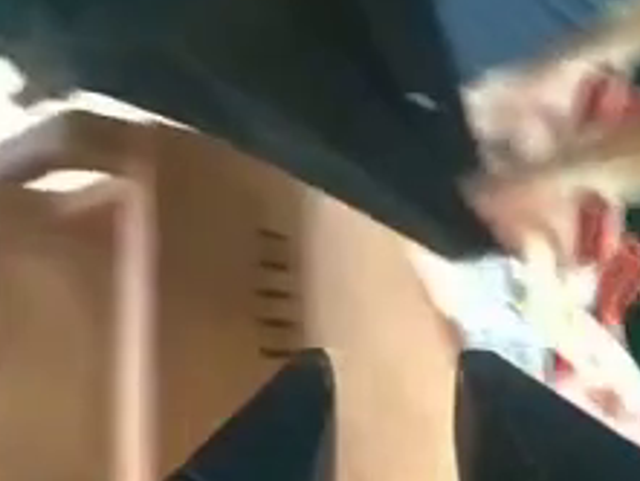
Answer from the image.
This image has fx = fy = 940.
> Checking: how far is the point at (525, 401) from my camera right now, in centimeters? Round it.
9 centimeters
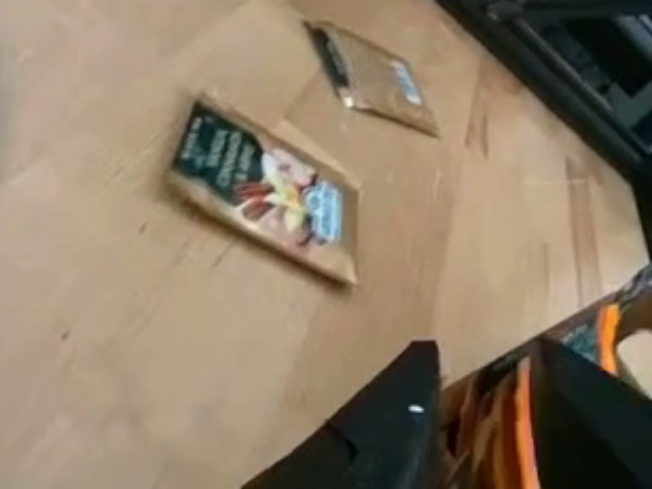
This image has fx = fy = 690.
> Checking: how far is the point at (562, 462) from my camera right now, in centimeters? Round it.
8 centimeters
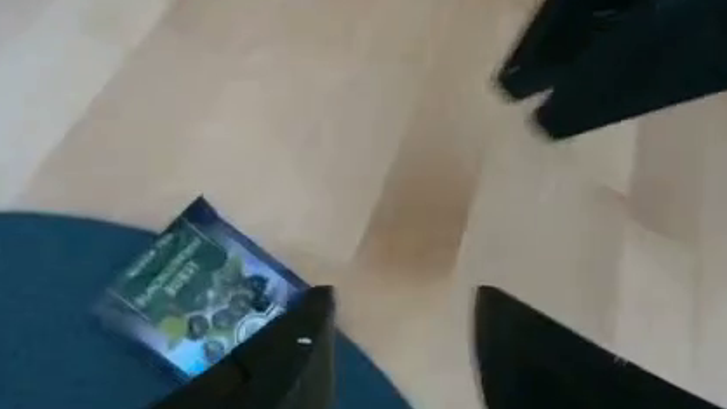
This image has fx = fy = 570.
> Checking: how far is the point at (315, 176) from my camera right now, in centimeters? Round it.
28 centimeters
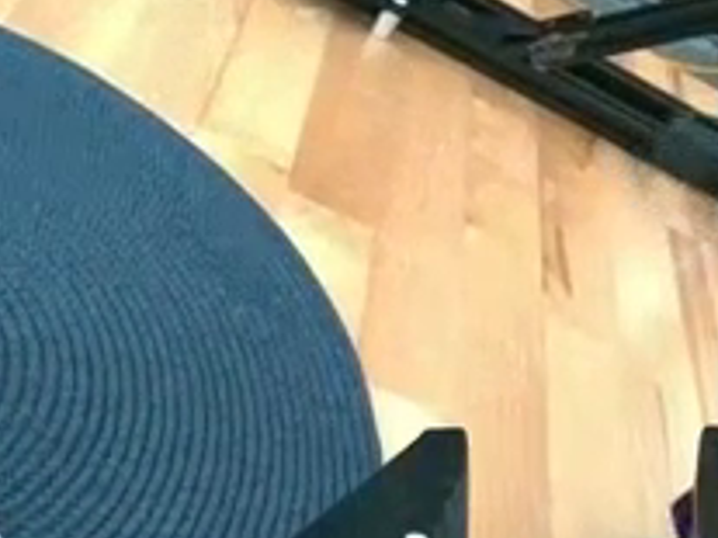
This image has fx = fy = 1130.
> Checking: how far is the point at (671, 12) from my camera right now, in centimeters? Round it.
69 centimeters
